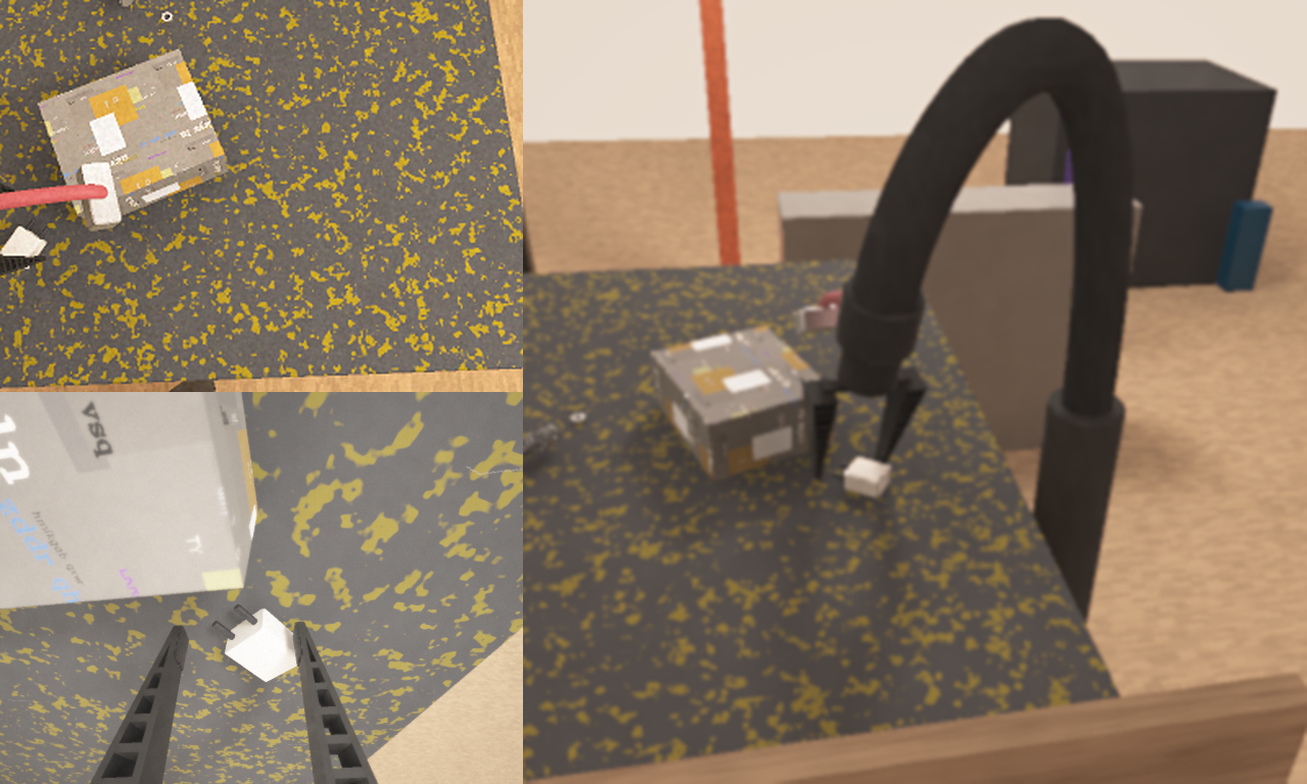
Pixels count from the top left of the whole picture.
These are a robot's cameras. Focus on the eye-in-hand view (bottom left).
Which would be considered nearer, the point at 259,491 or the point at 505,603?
the point at 259,491

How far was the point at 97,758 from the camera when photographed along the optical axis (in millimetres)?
289

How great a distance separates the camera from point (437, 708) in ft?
5.792

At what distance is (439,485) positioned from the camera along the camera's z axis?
0.352 ft

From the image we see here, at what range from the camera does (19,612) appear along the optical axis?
160 millimetres

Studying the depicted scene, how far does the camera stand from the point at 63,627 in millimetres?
167

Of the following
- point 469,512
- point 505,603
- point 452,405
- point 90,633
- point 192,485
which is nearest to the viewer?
point 192,485

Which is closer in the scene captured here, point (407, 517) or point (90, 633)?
point (407, 517)

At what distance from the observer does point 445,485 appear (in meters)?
0.107

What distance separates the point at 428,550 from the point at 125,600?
0.174 m

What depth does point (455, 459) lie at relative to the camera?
102 millimetres

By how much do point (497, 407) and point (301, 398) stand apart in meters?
0.074

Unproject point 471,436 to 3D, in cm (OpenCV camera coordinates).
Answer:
(8.3, -6.0, 9.7)

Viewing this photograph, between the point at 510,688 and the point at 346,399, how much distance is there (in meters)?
2.319

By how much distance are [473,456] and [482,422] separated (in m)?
0.012

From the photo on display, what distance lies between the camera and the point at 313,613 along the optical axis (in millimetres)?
151

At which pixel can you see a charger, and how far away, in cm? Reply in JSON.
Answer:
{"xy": [259, 643], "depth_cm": 13.8}

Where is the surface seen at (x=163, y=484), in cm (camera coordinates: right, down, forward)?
(-1.9, -2.0, 4.7)
